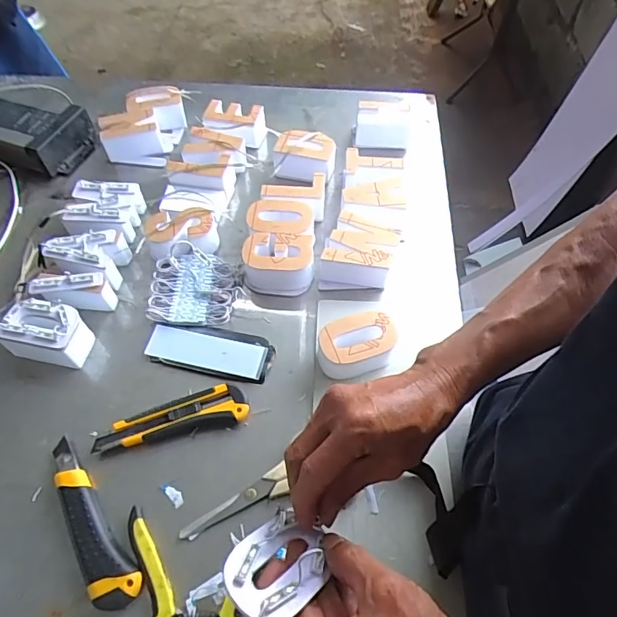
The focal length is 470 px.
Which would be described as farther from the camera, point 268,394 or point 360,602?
point 268,394

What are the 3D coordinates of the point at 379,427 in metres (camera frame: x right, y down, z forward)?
(0.045, 0.075, 0.297)

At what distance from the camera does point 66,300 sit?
553 mm

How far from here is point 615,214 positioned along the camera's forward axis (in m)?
0.359

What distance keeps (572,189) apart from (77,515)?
5.056 feet

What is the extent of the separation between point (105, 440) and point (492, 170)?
1661 mm

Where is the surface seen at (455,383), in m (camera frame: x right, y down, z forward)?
(0.104, 0.053, 0.334)

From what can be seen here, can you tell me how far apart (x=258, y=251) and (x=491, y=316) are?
30.0cm

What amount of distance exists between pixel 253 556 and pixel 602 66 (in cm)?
173.7

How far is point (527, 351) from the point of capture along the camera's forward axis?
0.344 meters

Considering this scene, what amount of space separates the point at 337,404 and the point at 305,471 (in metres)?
0.047

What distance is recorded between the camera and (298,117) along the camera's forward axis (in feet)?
2.597

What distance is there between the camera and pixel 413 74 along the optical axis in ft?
7.452

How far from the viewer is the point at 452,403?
328 mm

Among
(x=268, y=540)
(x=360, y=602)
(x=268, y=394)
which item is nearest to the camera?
(x=360, y=602)

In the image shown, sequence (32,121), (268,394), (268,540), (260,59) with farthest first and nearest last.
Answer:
(260,59) → (32,121) → (268,394) → (268,540)

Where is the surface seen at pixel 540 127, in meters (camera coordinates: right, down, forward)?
(0.843, -0.660, 1.719)

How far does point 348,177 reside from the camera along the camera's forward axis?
2.086ft

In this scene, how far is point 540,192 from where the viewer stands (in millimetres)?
1503

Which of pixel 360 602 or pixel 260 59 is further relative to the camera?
pixel 260 59

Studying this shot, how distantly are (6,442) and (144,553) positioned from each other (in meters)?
0.196

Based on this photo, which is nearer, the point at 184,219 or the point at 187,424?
the point at 187,424

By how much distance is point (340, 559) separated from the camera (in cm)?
29.6
